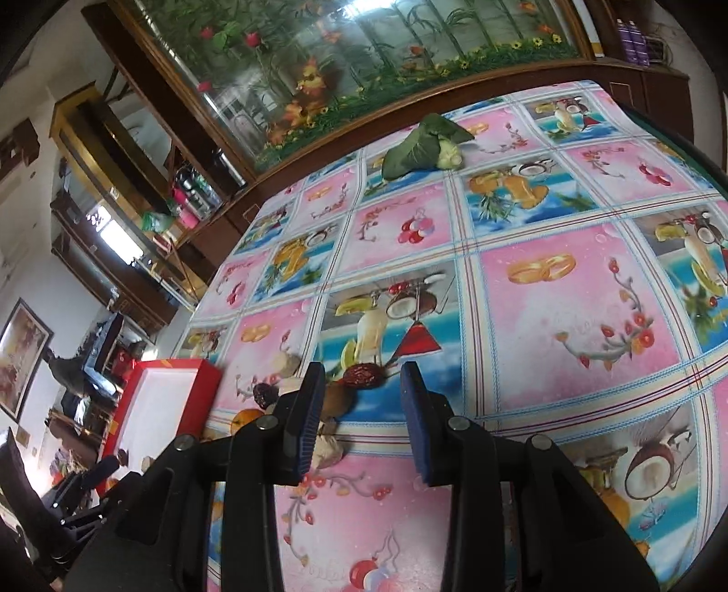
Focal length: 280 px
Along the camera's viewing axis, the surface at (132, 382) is 35 centimeters out.
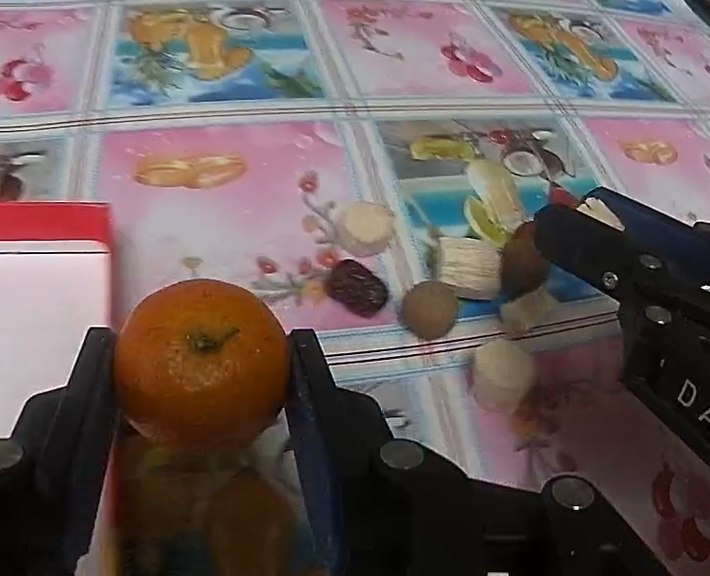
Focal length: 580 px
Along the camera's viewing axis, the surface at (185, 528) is 17 centimeters out.
